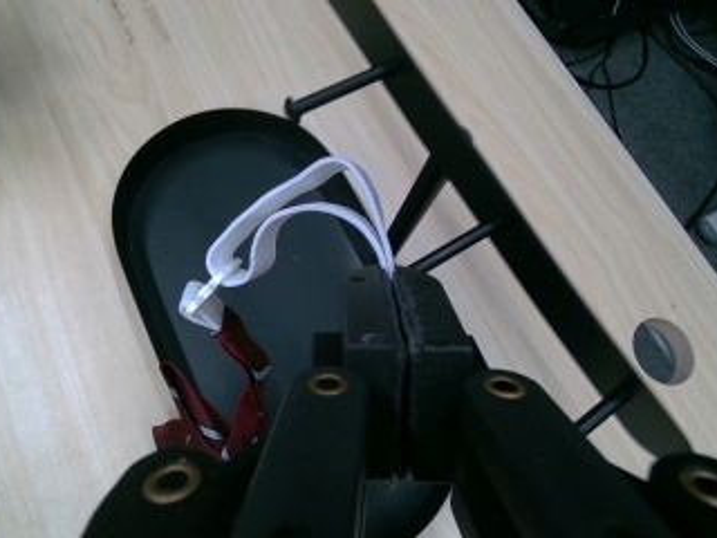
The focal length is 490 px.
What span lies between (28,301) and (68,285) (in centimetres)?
2.5

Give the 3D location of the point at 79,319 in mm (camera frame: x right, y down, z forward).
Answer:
(-178, 32, 302)

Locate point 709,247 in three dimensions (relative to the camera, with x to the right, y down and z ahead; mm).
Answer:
(874, -53, 1247)

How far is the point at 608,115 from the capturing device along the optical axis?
1344 mm

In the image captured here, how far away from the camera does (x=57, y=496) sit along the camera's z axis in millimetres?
269

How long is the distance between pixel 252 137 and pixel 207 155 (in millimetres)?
35

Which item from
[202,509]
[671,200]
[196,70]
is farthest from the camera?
[671,200]

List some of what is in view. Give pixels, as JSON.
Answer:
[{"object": "white elastic strap", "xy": [267, 238]}]

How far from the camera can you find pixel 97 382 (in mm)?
292

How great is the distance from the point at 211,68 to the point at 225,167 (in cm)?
9.1

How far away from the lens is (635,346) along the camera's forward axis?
0.366m

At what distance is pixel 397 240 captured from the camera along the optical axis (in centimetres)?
26.4

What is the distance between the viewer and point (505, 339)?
0.348 meters

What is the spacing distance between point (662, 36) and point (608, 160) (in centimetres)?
139.9

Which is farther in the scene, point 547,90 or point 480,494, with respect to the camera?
point 547,90

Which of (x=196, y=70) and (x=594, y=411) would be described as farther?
(x=196, y=70)

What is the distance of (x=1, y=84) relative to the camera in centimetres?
34.5

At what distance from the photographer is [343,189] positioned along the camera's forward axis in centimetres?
33.7
